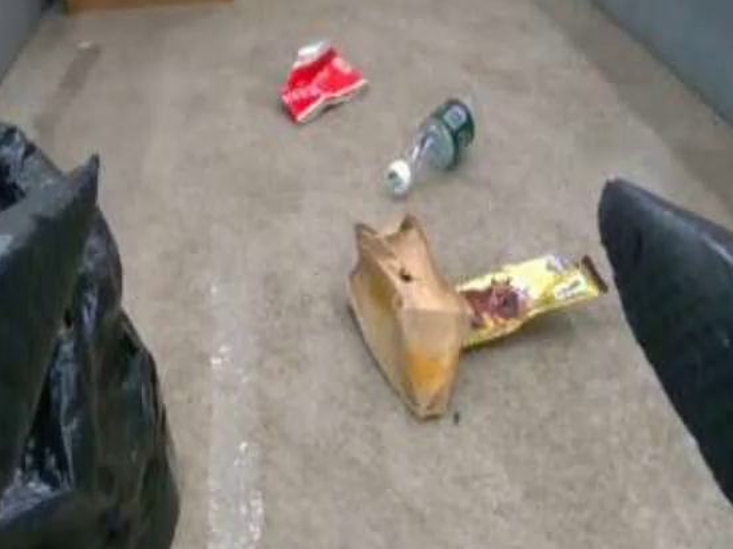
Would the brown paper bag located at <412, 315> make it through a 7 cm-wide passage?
no

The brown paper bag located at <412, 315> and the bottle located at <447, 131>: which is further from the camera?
The bottle is further away.

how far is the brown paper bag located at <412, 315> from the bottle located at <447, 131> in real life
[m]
I'd say 0.342 m.

